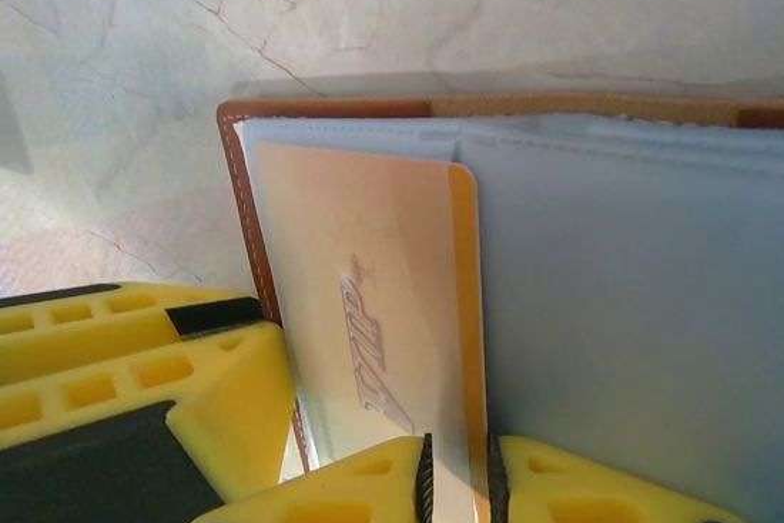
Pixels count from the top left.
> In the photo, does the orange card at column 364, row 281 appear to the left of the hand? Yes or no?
yes
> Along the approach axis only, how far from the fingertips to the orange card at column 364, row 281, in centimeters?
The orange card at column 364, row 281: 2 cm.
